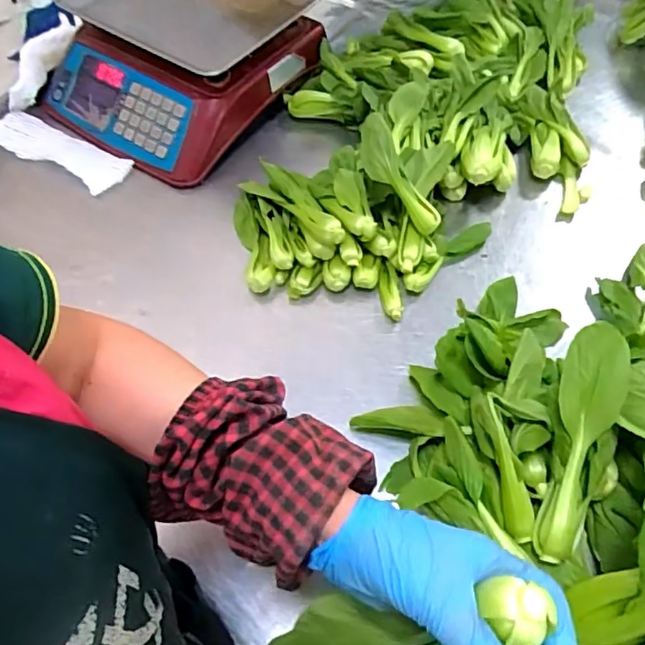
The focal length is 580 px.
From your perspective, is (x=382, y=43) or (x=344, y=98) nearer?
(x=344, y=98)

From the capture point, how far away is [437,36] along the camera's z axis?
871 mm

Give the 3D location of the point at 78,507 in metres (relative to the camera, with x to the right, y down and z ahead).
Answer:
(-0.109, 0.082, 0.260)

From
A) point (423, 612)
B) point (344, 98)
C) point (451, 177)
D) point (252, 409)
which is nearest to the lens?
point (423, 612)

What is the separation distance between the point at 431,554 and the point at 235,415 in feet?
0.47

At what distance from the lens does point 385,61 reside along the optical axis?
859 mm

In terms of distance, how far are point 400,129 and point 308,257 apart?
22.0 centimetres

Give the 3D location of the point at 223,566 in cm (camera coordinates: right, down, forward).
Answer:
(-9.2, 22.7, 53.6)

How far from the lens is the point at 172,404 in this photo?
38.9 centimetres

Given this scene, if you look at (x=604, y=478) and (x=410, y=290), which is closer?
(x=604, y=478)

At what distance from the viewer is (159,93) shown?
2.673ft

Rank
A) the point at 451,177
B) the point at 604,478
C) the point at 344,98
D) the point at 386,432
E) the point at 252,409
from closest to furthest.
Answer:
the point at 252,409, the point at 604,478, the point at 386,432, the point at 451,177, the point at 344,98

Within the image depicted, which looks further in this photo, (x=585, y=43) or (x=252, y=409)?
(x=585, y=43)

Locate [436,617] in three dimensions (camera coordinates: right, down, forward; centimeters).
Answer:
(5.9, 15.3, 29.6)

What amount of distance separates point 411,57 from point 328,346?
1.559ft

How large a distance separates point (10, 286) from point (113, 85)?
0.65 m

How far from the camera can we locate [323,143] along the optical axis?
87.4 cm

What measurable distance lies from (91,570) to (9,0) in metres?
1.19

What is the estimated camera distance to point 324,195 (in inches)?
28.41

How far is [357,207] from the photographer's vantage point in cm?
70.2

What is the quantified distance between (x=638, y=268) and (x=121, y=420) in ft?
1.88

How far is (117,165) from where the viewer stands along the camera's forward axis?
827mm

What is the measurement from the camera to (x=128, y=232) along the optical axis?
78.2 cm
